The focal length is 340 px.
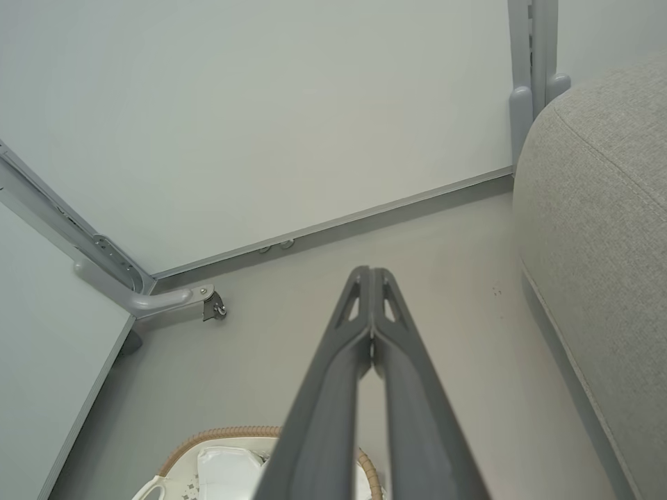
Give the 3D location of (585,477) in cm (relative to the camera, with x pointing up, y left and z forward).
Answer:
(-26.5, -29.2, 36.6)

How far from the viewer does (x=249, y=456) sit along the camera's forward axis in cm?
44.5

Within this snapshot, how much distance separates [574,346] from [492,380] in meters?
0.174

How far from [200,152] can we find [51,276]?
0.372 metres

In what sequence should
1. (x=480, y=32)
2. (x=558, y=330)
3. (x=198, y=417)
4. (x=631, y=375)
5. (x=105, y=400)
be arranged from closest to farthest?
(x=631, y=375) → (x=558, y=330) → (x=480, y=32) → (x=198, y=417) → (x=105, y=400)

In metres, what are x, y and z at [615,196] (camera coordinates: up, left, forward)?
(0.042, -0.220, 0.248)

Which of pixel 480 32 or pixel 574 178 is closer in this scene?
pixel 574 178

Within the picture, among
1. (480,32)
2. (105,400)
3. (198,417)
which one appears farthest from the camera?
(105,400)

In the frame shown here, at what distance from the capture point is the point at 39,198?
736mm

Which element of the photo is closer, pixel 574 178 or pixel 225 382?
pixel 574 178

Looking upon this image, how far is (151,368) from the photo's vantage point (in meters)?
0.803

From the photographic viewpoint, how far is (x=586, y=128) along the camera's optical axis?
294 millimetres

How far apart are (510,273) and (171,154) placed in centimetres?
68.5

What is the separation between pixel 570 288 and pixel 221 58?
1.981 ft

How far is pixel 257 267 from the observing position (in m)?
0.907

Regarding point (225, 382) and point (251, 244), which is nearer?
point (225, 382)

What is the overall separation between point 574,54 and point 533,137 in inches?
12.63

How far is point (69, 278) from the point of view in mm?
715

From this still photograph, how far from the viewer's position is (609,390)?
0.275m

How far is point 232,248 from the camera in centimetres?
86.1

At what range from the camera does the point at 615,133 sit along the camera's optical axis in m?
0.266

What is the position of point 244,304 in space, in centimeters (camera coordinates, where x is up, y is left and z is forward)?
(-13.0, 20.9, 82.8)

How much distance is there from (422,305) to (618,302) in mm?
393
